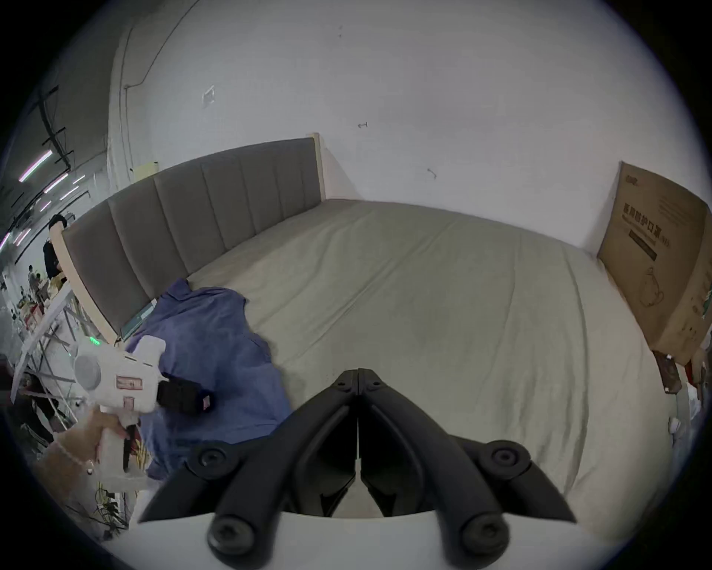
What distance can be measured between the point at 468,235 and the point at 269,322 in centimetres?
65.0

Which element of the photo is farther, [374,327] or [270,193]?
[270,193]

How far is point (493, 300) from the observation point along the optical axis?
1.259ft

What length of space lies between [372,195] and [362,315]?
2.651 feet

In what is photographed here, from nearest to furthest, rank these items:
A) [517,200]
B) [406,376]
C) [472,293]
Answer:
[406,376] < [472,293] < [517,200]

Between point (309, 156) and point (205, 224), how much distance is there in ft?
2.00

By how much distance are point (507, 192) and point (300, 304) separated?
0.90 meters

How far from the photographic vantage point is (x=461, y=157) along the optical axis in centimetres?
70.1

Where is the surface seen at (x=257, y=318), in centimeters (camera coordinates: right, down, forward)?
(-19.5, 6.5, 38.7)

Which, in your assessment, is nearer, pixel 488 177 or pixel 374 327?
pixel 374 327

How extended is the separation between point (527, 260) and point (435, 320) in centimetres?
42.9

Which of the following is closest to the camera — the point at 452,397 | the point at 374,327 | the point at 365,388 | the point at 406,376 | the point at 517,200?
the point at 365,388

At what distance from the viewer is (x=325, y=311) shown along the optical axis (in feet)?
1.29

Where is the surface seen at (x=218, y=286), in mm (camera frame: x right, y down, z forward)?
(-368, 2, 487)

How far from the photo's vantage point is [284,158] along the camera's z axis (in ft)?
2.54

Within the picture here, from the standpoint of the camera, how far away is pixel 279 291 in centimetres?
45.3

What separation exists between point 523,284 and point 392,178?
74.1 centimetres

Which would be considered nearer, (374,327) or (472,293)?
(374,327)

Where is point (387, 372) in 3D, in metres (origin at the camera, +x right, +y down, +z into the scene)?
(0.046, 0.124, 0.285)

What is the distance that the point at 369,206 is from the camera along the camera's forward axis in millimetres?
926

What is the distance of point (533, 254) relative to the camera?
535 millimetres

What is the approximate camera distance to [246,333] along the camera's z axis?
1.154ft

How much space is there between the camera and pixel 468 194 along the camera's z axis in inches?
30.57
